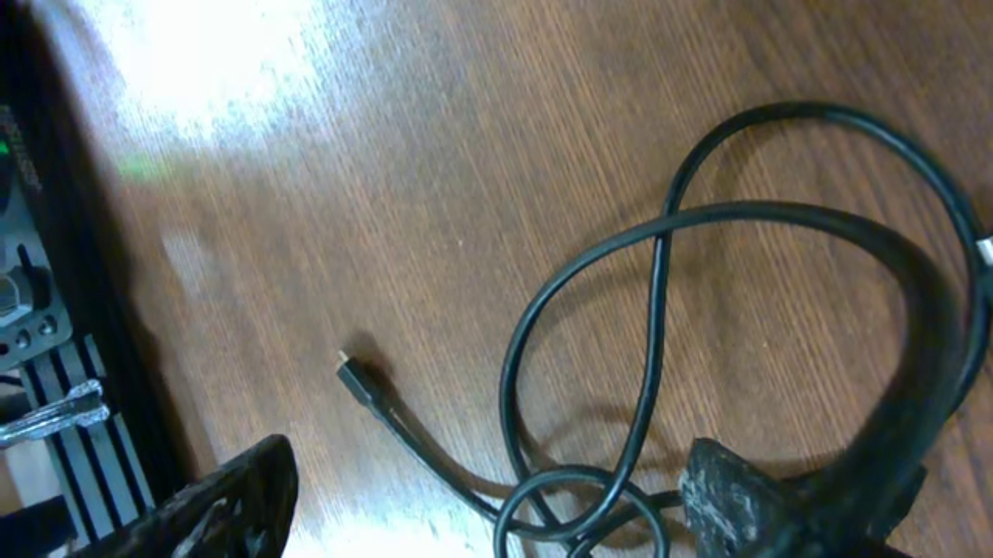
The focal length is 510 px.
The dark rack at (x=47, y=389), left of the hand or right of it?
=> left
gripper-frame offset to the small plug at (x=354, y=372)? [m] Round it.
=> 0.06 to the left, 0.06 down, 0.12 forward
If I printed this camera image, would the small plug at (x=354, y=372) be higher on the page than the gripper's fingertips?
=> yes
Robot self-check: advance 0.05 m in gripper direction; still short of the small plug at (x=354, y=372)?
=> yes
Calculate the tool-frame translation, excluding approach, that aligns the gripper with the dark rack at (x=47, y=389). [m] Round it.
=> 0.23 to the left, 0.09 down
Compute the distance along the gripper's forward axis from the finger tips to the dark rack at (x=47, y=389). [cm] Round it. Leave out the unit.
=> 14
